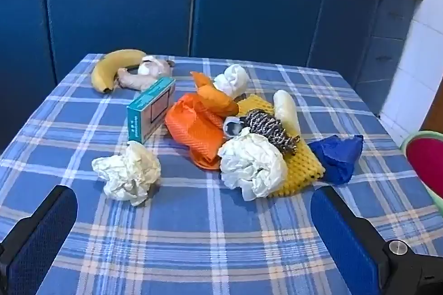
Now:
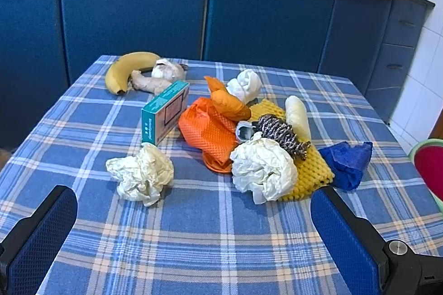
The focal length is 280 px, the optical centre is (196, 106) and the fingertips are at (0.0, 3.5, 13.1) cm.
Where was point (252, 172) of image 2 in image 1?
[241, 168]
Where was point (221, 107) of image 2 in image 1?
[208, 103]
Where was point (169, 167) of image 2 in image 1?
[156, 165]
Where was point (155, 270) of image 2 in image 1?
[144, 271]
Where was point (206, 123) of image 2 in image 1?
[193, 119]
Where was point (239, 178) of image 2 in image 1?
[228, 175]
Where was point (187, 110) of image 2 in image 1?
[173, 107]
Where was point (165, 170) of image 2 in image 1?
[152, 168]
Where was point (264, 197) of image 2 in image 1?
[253, 193]
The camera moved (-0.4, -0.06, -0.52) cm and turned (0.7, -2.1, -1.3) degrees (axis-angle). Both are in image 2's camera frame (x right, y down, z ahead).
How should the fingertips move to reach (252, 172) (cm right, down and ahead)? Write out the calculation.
Match in image 1: (241, 168)
Lens distortion: small
Corrected for the turn = (241, 168) rotated by (-0.7, 2.1, 1.3) degrees = (250, 173)
Shift in x = 250 - 252 = -2 px, too small to triangulate
Depth ≈ 25.6 cm
Right of the camera ≈ 5.3 cm
Down from the camera ≈ 6.2 cm
Offset = (right, down, depth) - fingertips = (5.3, 6.2, 25.6) - (0.0, 3.5, 13.1) = (5.3, 2.7, 12.5) cm
Between the fingers? no
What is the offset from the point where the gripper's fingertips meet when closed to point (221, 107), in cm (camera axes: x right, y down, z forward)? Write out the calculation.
Match in image 1: (208, 103)
Lens distortion: small
Corrected for the turn = (208, 103) rotated by (-0.7, 2.1, 1.3) degrees = (218, 107)
Shift in x = 218 - 221 = -3 px, too small to triangulate
Depth ≈ 30.7 cm
Right of the camera = (x - centre x) * depth / focal length = (221 - 196) * 30.7 / 280 = 2.7 cm
Down from the camera = (y - centre y) * depth / focal length = (107 - 106) * 30.7 / 280 = 0.1 cm
Offset = (right, down, depth) - fingertips = (2.7, 0.1, 30.7) - (0.0, 3.5, 13.1) = (2.7, -3.4, 17.6) cm
Between the fingers? no
